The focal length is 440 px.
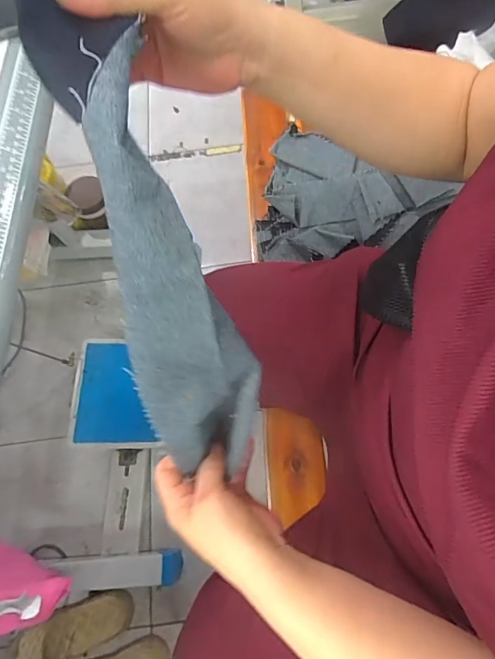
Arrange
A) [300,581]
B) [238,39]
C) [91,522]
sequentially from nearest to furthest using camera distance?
[238,39] < [300,581] < [91,522]

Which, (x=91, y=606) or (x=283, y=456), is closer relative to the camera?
(x=283, y=456)

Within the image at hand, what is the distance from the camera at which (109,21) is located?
22.9 cm

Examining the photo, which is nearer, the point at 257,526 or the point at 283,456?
the point at 257,526

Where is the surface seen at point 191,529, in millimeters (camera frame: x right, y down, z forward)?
(-37, 146, 344)

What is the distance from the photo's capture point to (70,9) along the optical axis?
0.223 metres

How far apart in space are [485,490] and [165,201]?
207 mm

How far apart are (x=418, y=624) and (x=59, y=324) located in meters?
1.184

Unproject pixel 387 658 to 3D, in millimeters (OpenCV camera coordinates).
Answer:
(94, 212, 291)

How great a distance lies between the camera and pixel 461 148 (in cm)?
32.1

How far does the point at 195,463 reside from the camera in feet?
1.223

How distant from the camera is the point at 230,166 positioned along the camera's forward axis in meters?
1.312

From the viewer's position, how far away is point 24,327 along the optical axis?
4.131 feet

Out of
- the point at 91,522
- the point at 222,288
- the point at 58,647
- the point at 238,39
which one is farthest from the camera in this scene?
the point at 91,522

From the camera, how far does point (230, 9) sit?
0.240 metres

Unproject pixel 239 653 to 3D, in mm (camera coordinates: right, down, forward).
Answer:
(-2, 327, 477)

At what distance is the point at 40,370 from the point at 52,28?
1125mm

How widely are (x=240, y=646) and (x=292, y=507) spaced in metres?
0.144

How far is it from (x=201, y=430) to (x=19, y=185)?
30.6 centimetres

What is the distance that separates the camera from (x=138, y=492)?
3.362ft

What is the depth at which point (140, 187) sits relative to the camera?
22.2cm

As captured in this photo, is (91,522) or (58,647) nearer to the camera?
(58,647)

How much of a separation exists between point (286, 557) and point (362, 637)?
71 millimetres
